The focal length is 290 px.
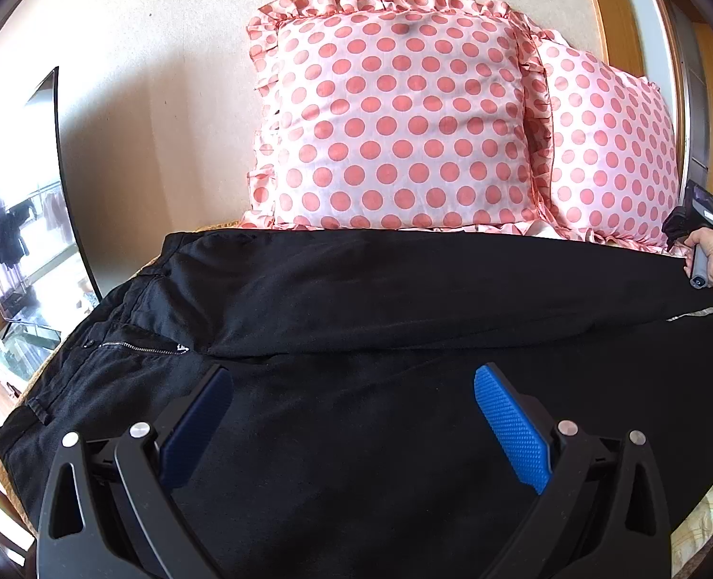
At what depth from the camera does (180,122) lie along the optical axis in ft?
1.528

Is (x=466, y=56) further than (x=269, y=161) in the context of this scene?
No

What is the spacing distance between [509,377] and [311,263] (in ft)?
0.687

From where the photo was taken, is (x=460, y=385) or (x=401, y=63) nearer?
(x=460, y=385)

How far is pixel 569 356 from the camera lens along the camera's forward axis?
0.177 metres

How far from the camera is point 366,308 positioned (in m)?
0.226

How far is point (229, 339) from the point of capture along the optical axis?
0.209 m

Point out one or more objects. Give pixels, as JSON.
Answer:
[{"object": "dark screen", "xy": [18, 223]}]

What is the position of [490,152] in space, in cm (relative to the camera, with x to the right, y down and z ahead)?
(20.1, -20.3, 36.8)

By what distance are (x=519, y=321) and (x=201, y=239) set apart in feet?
1.302

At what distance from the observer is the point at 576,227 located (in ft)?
1.284

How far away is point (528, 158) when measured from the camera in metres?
0.389

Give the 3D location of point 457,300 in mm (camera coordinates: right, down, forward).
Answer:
(81, 9, 225)

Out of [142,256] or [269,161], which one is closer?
[269,161]

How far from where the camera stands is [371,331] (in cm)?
20.0

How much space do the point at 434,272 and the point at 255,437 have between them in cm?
21.1

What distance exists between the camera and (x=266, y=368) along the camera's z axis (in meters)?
0.186

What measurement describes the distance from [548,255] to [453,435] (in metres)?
0.239
